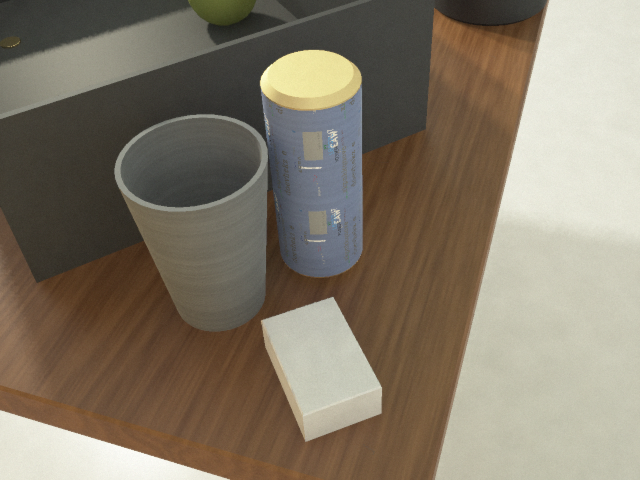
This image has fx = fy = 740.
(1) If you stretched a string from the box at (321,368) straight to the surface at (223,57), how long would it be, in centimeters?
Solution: 19.1 centimeters.
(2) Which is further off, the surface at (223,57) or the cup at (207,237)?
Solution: The surface at (223,57).
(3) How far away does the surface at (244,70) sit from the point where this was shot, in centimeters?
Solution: 45.0 centimeters.
